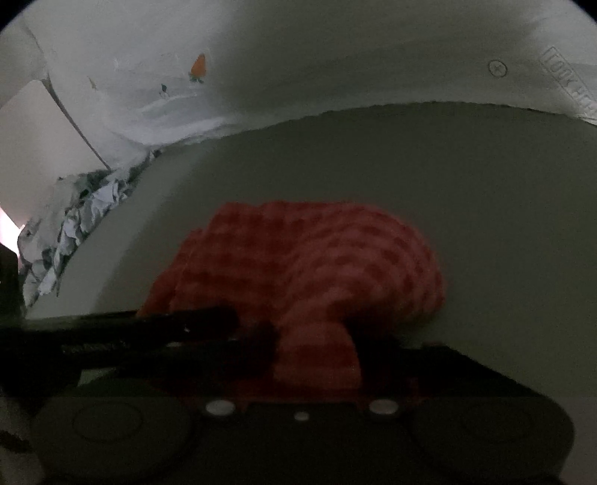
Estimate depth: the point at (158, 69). 38.7 cm.
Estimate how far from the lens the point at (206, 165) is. I'd estimate 45.6 cm.
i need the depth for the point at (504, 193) Roughly 19.4 cm.
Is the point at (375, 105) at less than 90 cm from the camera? yep
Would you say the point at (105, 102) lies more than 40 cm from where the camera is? yep
